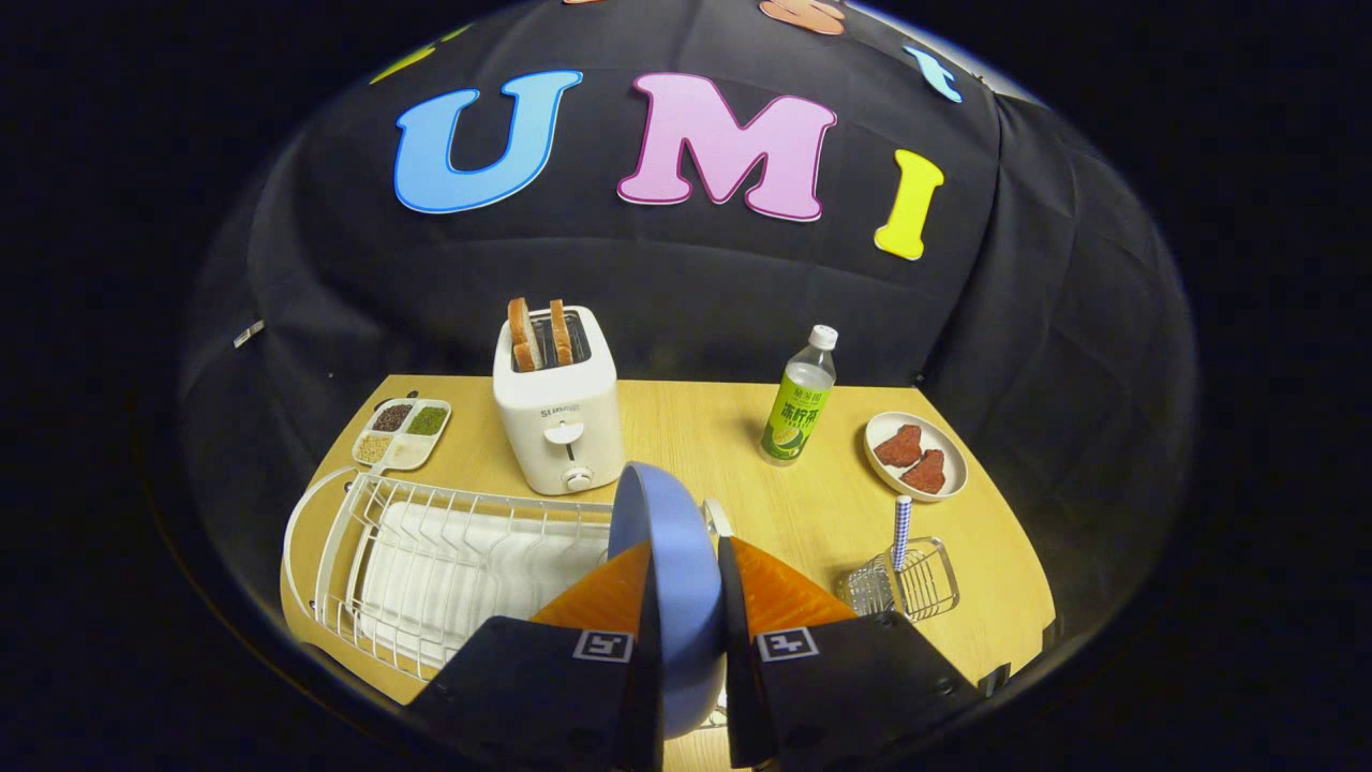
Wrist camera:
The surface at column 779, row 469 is 0.000 metres above the table.
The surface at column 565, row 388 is 0.167 metres above the table.
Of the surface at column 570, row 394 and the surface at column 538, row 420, the surface at column 570, row 394 is higher.
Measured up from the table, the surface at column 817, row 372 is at 0.161 metres.
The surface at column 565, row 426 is 0.132 metres above the table.
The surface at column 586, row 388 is 0.165 metres above the table.
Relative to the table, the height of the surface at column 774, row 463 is 0.000 metres.
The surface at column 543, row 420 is 0.141 metres above the table.
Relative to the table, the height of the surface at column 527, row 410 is 0.155 metres.
